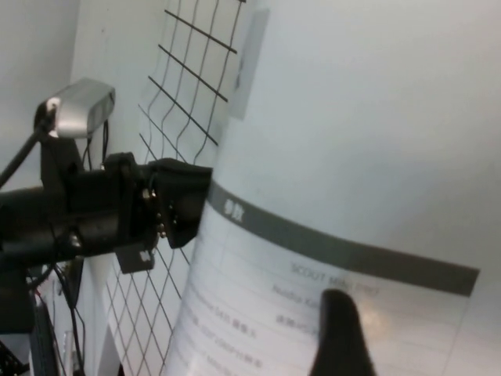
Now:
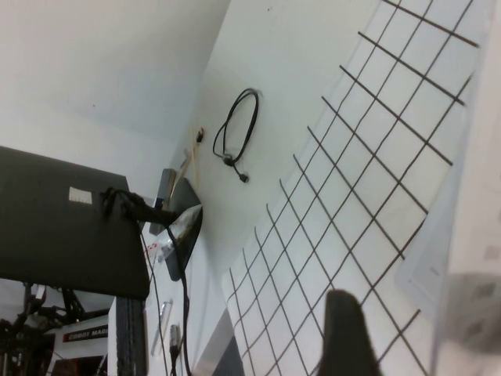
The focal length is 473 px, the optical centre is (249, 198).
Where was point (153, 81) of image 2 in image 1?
[26, 118]
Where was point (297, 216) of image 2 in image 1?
hidden
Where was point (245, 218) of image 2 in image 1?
hidden
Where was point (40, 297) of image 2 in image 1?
out of view
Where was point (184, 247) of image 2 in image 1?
[73, 274]
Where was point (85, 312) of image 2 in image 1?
[23, 365]
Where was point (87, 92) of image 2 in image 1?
out of view
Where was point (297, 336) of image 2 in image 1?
[153, 327]
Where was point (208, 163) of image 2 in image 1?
hidden
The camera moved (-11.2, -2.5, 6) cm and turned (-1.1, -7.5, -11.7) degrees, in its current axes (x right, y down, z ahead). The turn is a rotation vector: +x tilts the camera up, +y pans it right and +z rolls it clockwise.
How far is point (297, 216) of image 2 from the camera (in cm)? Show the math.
In image 1: hidden, so can't triangulate
Estimated depth ~ 54.4 cm
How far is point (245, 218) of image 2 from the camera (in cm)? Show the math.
In image 1: hidden, so can't triangulate
Estimated depth ~ 68.2 cm
